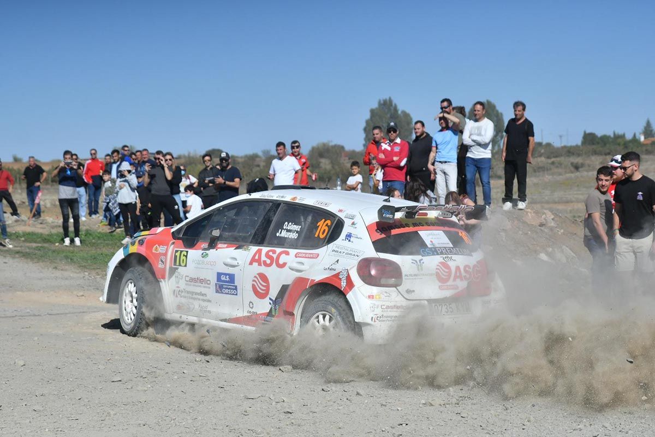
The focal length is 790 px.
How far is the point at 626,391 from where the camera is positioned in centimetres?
579

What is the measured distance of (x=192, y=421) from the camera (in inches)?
223

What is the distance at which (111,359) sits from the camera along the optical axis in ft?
25.6

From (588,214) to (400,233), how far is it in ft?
13.4

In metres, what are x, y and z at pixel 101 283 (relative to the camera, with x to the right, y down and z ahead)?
(-4.14, 1.18, 14.46)

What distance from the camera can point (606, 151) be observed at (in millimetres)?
62469

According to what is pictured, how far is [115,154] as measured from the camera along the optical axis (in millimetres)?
22469

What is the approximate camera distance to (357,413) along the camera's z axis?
5.82 m

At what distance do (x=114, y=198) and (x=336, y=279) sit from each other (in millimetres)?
15961

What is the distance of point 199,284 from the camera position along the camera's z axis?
334 inches

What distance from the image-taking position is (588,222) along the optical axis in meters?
10.5

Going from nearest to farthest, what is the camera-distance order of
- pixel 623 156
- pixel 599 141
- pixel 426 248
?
pixel 426 248
pixel 623 156
pixel 599 141

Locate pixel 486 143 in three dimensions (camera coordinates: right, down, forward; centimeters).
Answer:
(286, -135, 1429)

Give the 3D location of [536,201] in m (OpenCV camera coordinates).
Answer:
(8.16, -0.67, 30.91)

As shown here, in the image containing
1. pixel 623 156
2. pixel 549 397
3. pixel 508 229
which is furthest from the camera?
pixel 508 229

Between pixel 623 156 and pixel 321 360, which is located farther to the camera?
pixel 623 156

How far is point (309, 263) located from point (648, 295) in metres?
3.82

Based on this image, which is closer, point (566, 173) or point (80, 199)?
point (80, 199)

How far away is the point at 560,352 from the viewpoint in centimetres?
624

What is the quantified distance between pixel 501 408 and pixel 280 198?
11.0 feet

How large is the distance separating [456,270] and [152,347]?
3429 mm

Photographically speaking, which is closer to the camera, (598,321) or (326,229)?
(598,321)

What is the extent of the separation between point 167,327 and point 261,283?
6.49 feet
